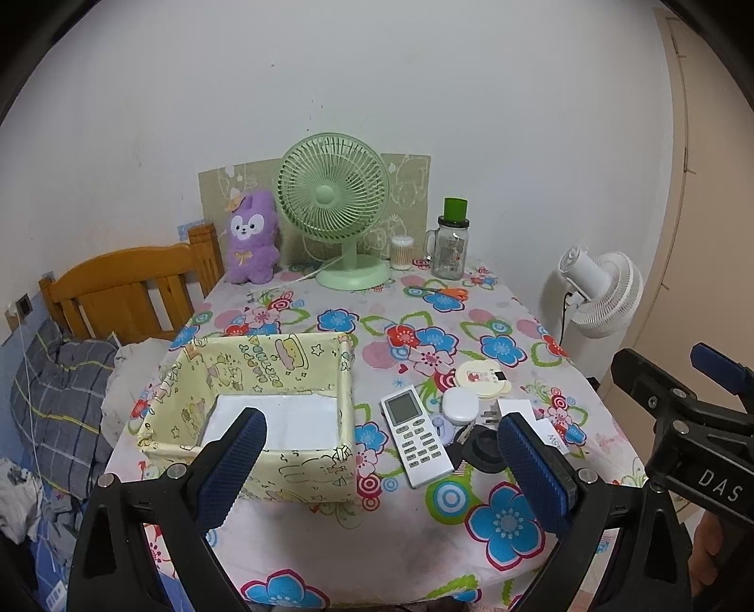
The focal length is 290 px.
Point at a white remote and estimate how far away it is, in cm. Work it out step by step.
Location: (415, 435)
Edges: (395, 445), (435, 428)
Size in pixels = sqrt((435 - 395)^2 + (445 - 428)^2) = 43 px
True size ≈ 4.5 cm
Distance from the camera = focal length * true size / size in pixels = 290 * 4.5 / 43 = 30.3 cm
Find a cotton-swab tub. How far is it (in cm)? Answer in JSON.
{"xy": [402, 251], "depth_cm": 67.5}
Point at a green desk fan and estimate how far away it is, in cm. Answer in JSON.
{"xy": [334, 207], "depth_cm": 46.8}
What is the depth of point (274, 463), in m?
0.183
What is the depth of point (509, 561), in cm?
18.1
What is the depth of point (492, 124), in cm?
56.8
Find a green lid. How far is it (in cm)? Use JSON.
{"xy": [455, 209], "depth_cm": 57.1}
